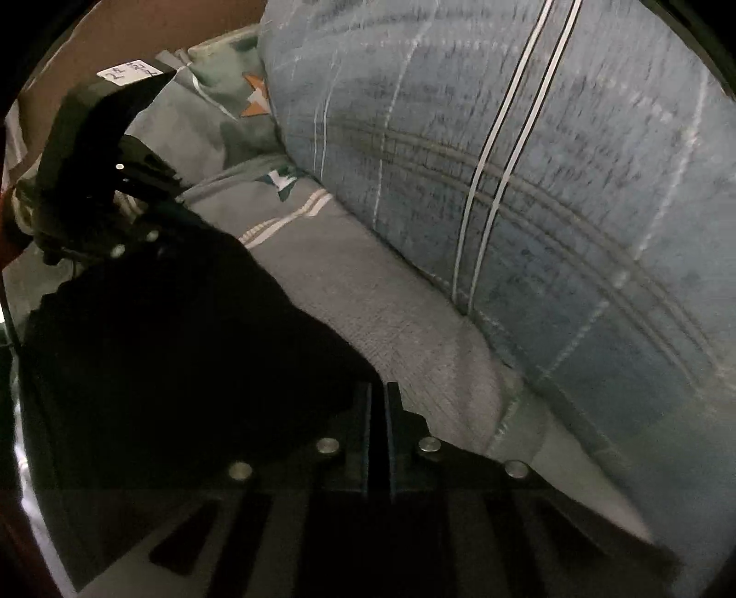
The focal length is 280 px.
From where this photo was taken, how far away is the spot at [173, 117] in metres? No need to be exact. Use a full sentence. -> The depth of the spot at [173, 117] is 0.22 m.
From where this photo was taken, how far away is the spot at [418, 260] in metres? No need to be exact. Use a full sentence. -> The depth of the spot at [418, 260] is 0.21 m.
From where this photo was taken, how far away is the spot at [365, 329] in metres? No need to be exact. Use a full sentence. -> The depth of the spot at [365, 329] is 0.16 m.
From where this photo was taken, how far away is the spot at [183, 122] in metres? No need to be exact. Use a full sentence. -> The depth of the spot at [183, 122] is 0.23 m.
